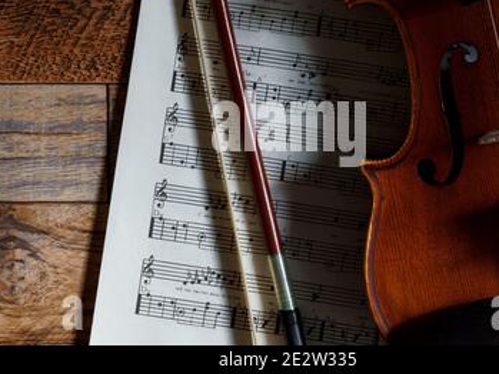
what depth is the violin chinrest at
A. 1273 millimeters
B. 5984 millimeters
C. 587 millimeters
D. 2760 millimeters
C.
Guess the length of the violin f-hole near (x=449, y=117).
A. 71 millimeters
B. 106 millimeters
A.
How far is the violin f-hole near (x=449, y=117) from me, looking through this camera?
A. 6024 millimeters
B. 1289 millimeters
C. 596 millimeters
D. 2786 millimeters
C.
